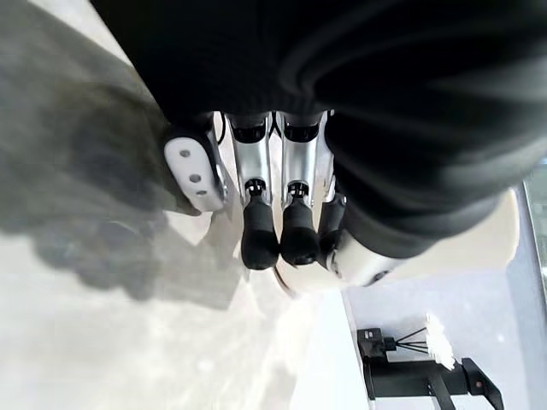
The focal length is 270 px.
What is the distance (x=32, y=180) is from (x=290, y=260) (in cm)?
9.4

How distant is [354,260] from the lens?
0.094 m

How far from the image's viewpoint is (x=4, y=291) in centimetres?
6.4

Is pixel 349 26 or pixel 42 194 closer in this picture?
pixel 349 26

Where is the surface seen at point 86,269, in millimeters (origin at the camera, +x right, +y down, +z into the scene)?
(-59, 15, 82)

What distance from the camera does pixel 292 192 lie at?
5.74 inches

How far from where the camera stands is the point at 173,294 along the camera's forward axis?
4.33 inches

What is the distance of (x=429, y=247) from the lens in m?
0.071

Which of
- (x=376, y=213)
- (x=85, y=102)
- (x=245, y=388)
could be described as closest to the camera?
(x=376, y=213)

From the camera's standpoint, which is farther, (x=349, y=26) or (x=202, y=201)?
(x=202, y=201)

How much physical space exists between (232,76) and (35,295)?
2.97 inches

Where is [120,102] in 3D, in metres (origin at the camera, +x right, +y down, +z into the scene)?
(-0.061, -0.046, 0.102)

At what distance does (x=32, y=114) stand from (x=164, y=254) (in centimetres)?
6.0

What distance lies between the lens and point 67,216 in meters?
0.080

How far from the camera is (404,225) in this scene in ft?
0.214

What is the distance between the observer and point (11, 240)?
67 mm

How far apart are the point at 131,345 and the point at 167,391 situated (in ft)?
0.083

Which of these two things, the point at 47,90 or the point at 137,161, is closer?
the point at 47,90

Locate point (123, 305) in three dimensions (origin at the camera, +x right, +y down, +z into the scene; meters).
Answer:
(-0.053, 0.028, 0.090)

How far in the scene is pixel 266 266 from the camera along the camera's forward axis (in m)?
0.125

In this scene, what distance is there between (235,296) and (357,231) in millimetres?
95

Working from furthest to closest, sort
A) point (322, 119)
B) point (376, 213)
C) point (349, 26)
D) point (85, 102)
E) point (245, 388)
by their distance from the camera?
point (245, 388) → point (322, 119) → point (85, 102) → point (376, 213) → point (349, 26)

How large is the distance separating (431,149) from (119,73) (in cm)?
11.5
